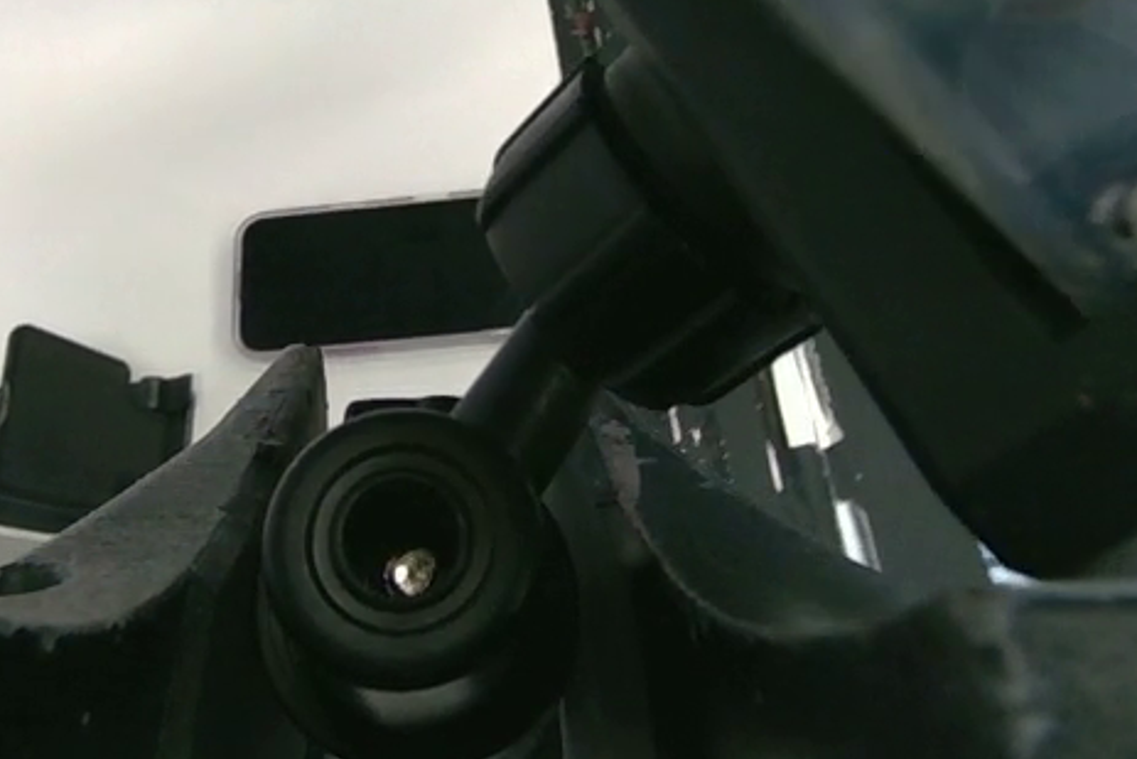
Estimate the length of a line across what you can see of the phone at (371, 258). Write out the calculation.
Physical size ≈ 7.0 cm
Edges: (366, 204), (380, 343)
Size in the image = √((380 - 366)² + (343 - 204)²) = 140 px
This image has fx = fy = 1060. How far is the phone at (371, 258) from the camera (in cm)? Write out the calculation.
Distance = focal length · physical size / size in the image = 1060 · 7.0 / 140 = 53.0 cm
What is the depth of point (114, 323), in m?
0.524
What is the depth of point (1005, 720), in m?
0.035
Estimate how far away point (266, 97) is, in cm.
56.5
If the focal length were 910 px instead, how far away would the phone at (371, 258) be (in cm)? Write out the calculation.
Distance = focal length · physical size / size in the image = 910 · 7.0 / 140 = 45.5 cm
